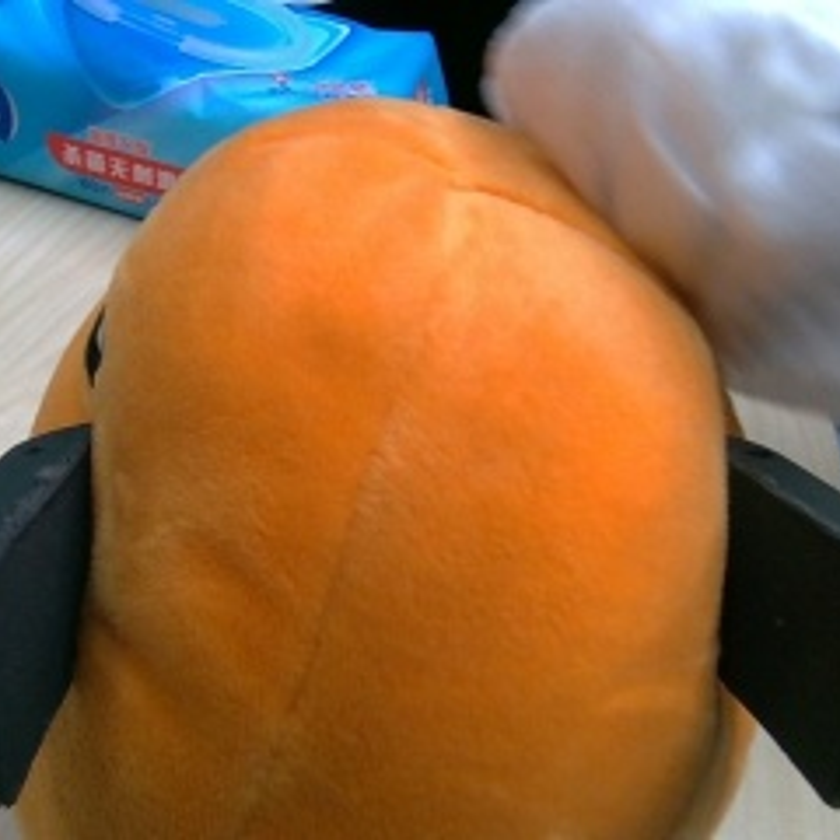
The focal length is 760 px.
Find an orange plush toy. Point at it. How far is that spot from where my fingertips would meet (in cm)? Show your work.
Where the fingertips would meet: pixel (379, 470), depth ~ 11.4 cm
Orange plush toy: pixel (390, 376), depth ~ 6.6 cm
Ahead = object depth - fingertip depth = 6.6 - 11.4 = -4.8 cm
Right of the fingertips ~ -0.3 cm
Down from the fingertips ~ -1.1 cm
Total distance = sqrt(ahead**2 + right**2 + down**2) = sqrt((-4.8)**2 + (-0.3)**2 + (-1.1)**2) = 4.9 cm
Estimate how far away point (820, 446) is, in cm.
26.5
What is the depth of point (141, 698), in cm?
7.2
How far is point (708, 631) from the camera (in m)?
0.075
